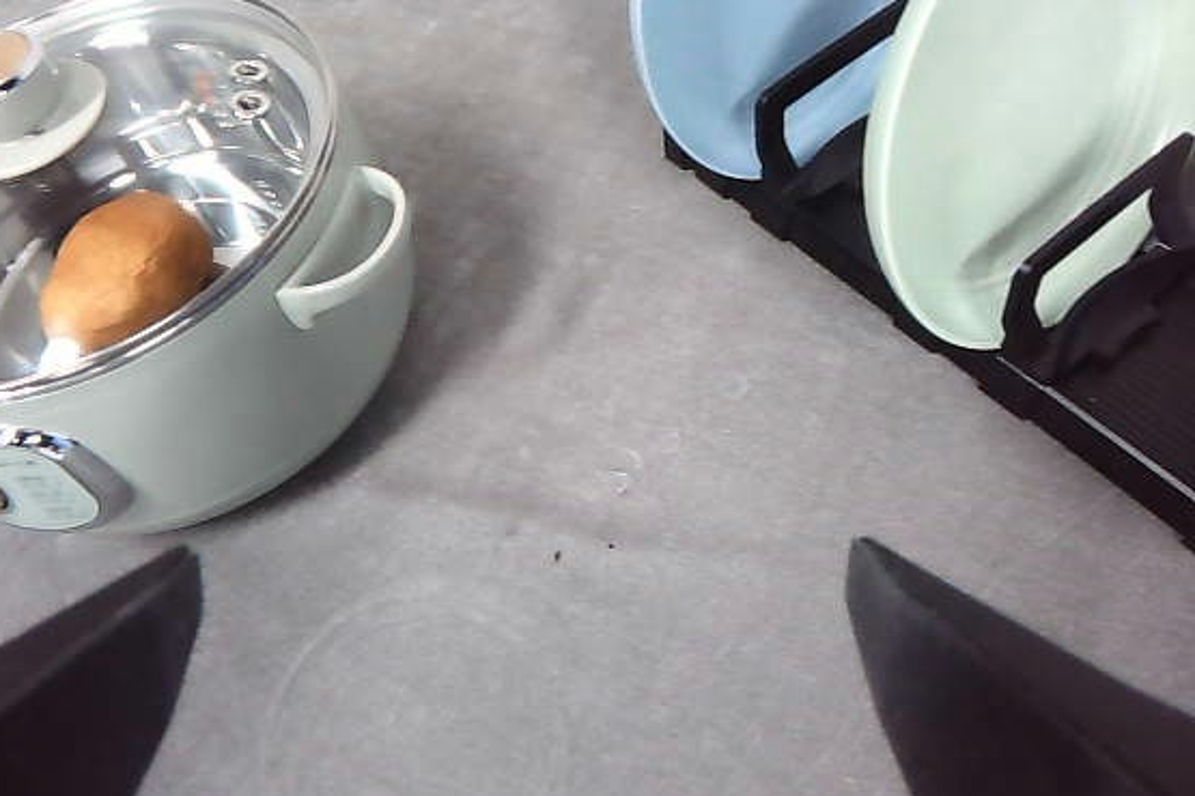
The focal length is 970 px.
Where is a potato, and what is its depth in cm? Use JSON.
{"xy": [134, 259], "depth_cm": 44.2}
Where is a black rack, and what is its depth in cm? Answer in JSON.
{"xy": [1101, 377], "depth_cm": 42.9}
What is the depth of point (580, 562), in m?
0.422
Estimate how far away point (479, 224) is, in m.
0.553
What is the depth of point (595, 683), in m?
0.390
